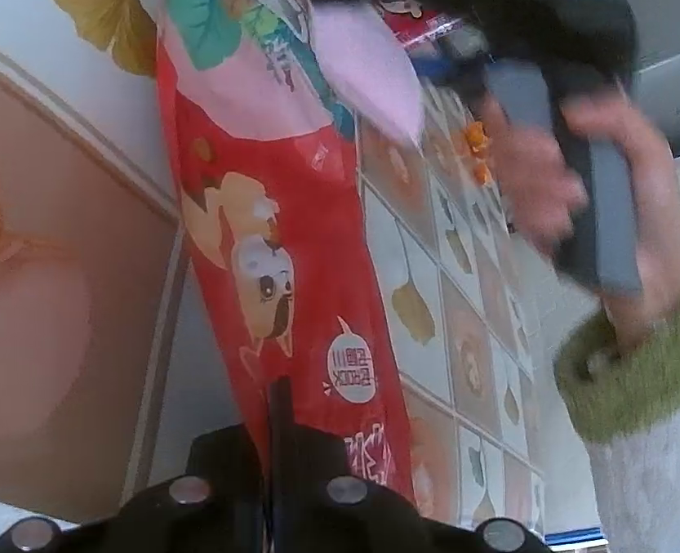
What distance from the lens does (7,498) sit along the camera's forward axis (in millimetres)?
67

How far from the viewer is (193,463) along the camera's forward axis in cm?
8.9

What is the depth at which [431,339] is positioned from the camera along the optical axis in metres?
0.271

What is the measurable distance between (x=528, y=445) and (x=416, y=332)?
0.256 meters

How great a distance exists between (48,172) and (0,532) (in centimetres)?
7.5

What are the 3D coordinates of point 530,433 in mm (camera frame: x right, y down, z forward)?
(187, 149, 444)

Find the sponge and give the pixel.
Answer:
(371,64)

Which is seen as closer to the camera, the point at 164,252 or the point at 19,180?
the point at 19,180

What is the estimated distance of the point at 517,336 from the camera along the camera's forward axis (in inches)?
19.64

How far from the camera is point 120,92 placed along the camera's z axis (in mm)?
118

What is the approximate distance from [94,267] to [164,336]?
24 millimetres

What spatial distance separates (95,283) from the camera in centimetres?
9.8

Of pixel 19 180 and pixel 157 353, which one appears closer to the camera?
pixel 19 180

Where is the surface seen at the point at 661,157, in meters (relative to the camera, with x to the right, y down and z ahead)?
(0.163, -0.057, 0.208)

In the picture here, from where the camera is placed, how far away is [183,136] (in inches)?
5.13

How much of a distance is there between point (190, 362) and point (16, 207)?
55 millimetres

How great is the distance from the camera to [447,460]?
0.805ft

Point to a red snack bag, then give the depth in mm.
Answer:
(282, 241), 147 mm

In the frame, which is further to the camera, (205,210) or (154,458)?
(205,210)
